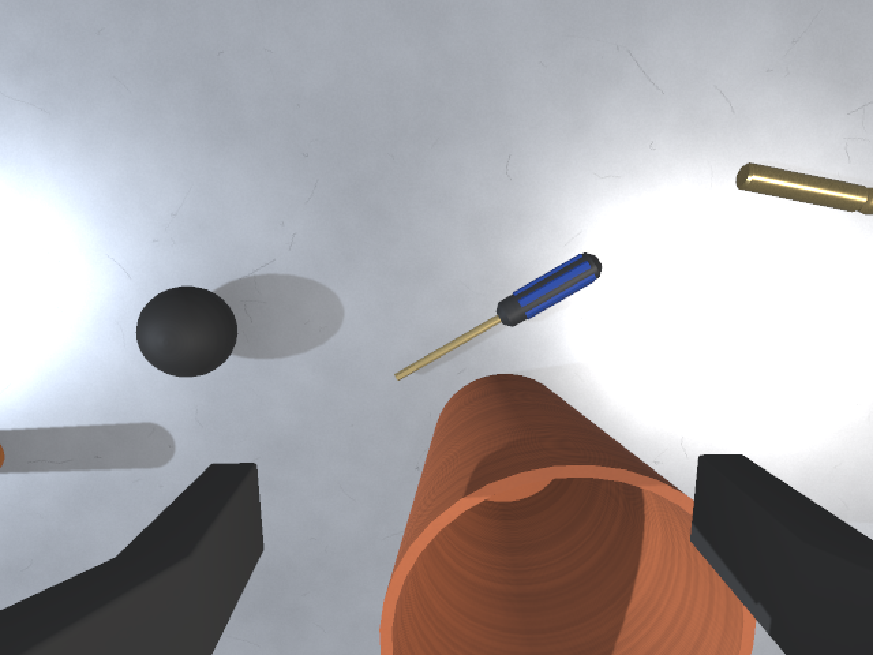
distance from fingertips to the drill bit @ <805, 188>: 19.4 cm
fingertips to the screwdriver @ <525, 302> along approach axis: 11.5 cm
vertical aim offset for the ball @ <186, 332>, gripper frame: up 1.5 cm
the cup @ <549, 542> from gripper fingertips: 12.5 cm
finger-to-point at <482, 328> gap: 12.1 cm
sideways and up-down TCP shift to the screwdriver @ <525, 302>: right 3.1 cm, up 2.2 cm
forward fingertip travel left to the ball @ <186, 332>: 9.5 cm
